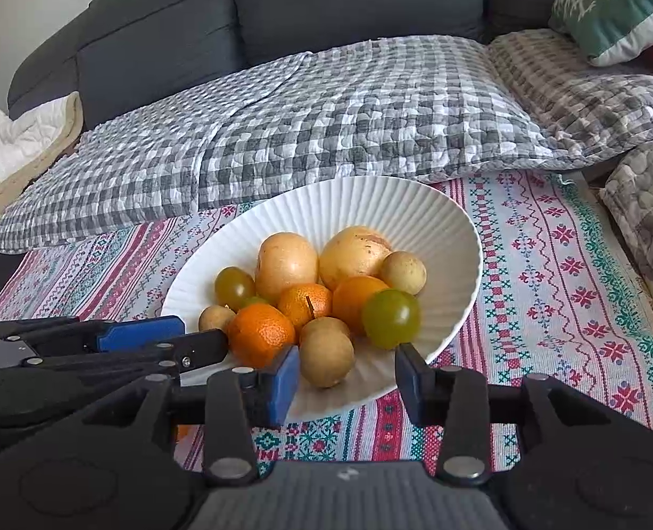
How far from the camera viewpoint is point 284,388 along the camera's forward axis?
0.347 ft

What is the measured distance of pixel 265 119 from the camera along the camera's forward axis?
1.451ft

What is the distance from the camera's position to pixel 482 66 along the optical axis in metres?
0.514

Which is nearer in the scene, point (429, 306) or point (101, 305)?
point (429, 306)

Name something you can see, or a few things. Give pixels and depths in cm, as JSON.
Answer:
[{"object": "white ribbed plate", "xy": [435, 213], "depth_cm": 25.9}]

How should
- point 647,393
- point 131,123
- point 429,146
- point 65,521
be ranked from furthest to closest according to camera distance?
point 131,123 > point 429,146 > point 647,393 > point 65,521

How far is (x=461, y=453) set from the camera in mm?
60

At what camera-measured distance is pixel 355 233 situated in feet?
0.813

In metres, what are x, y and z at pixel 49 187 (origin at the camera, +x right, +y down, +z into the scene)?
(-0.519, -0.141, 0.597)

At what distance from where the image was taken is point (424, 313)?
0.684 ft

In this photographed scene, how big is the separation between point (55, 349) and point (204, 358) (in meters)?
0.083

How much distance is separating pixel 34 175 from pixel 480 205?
44.11 inches

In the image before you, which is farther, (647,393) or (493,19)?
(493,19)

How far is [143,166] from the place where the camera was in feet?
1.498

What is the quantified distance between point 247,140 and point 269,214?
0.140 m

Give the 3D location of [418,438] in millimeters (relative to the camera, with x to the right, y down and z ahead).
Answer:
(46, 88, 184)

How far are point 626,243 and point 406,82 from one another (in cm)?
31.3

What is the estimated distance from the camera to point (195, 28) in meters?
0.828
